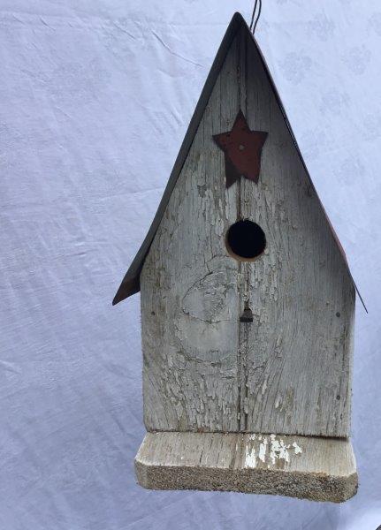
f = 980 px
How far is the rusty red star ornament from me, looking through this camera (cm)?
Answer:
The camera is 83.1 cm from the rusty red star ornament.
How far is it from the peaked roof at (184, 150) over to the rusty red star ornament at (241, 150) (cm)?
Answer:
Approximately 4.9 cm.
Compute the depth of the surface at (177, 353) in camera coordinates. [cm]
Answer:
Depth: 89.5 cm.
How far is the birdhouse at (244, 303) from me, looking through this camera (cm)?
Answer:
About 87.3 cm from the camera.
